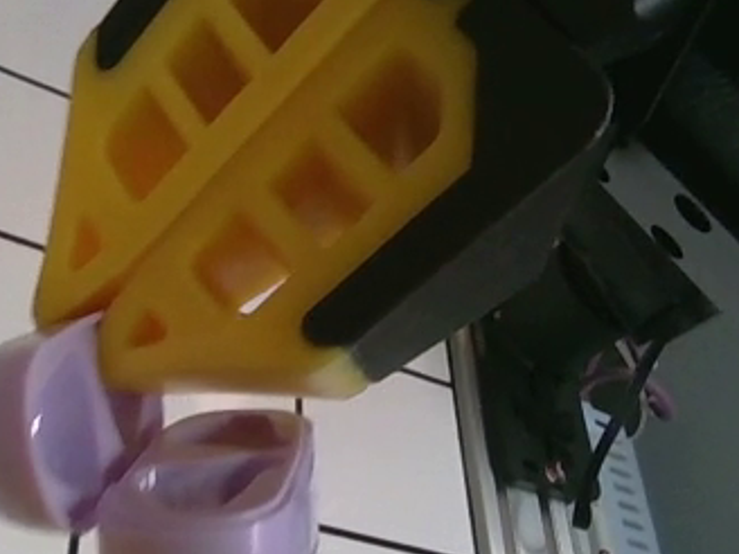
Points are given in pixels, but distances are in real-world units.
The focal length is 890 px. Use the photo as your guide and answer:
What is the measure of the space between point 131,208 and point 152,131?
0.035 feet

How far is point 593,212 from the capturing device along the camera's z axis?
456 millimetres

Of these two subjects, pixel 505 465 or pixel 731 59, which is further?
pixel 505 465

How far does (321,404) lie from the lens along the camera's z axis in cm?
42.7

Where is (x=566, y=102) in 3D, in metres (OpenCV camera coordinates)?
(0.018, -0.016, 0.087)

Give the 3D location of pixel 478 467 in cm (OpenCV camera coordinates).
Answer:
(5.5, 9.8, 46.5)

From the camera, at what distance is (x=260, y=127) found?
0.325ft

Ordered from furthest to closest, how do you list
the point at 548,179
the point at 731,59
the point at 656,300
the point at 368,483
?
the point at 656,300 → the point at 368,483 → the point at 731,59 → the point at 548,179

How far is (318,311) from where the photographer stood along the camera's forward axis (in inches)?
3.80

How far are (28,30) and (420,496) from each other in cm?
30.9

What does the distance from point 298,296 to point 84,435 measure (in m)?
0.029

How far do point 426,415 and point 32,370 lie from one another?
0.391 meters

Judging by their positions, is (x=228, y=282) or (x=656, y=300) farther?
(x=656, y=300)

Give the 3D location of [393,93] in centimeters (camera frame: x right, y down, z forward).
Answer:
(0.2, -2.0, 9.8)

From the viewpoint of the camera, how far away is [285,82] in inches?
3.84

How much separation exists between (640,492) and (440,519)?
0.162 m

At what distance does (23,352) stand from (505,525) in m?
0.396

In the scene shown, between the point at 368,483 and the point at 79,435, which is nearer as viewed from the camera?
the point at 79,435

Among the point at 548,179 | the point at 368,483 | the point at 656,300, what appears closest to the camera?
the point at 548,179

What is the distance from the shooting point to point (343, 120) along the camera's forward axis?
0.096 m

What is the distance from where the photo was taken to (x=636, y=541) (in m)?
0.511

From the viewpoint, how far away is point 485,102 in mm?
90

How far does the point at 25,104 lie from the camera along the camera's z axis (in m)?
0.419
